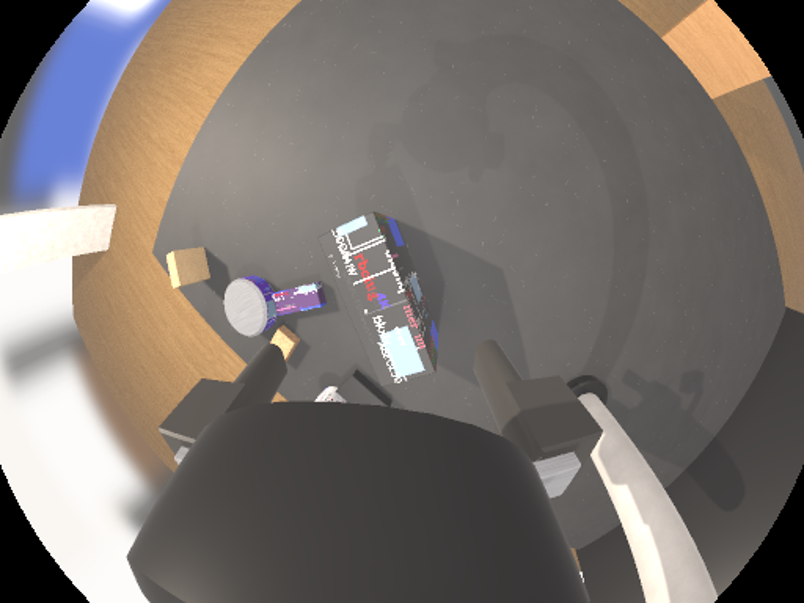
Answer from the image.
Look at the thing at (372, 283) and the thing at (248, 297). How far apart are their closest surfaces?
Approximately 14.3 centimetres.
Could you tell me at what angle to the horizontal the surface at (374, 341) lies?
Approximately 0 degrees.
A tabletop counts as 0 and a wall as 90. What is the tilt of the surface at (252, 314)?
Approximately 0 degrees.
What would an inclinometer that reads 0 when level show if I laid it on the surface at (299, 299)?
Approximately 0 degrees.
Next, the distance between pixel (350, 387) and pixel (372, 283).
Approximately 19.1 centimetres.
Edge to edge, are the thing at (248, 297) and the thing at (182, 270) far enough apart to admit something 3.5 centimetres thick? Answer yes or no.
Yes.
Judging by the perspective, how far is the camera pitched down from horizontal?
Approximately 74 degrees.
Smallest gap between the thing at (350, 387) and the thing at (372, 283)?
Approximately 7.3 centimetres.
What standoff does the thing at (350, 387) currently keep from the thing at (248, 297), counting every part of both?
Approximately 13.2 centimetres.
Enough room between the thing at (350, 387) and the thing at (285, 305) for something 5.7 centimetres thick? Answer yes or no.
Yes.
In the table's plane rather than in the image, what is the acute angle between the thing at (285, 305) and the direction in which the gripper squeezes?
Approximately 11 degrees.
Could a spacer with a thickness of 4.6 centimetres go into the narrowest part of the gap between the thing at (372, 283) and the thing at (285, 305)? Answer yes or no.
Yes.
